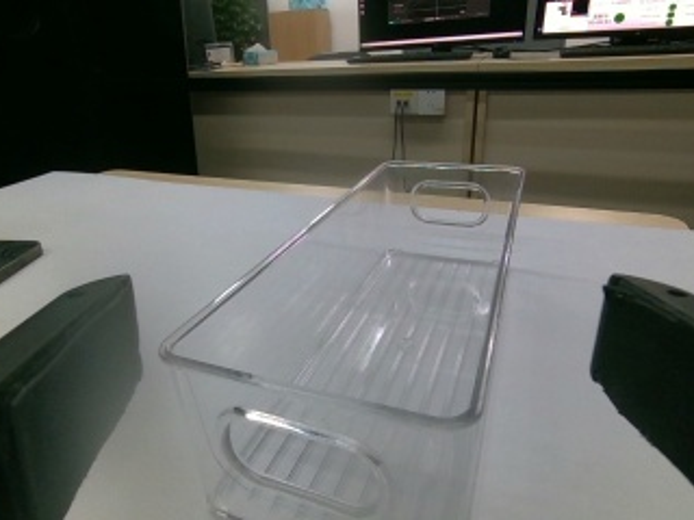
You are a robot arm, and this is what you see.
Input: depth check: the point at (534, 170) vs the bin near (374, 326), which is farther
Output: The point at (534, 170).
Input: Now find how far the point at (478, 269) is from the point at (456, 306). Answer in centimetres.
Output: Around 5.5cm.
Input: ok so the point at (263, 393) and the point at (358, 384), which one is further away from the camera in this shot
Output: The point at (358, 384).
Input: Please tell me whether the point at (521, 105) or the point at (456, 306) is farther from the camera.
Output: The point at (521, 105).
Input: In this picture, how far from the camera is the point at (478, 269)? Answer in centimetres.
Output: Around 35.0cm.
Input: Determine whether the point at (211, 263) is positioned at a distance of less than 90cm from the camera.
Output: Yep.
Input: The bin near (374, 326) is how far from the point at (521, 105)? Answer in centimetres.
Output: Around 132.9cm.
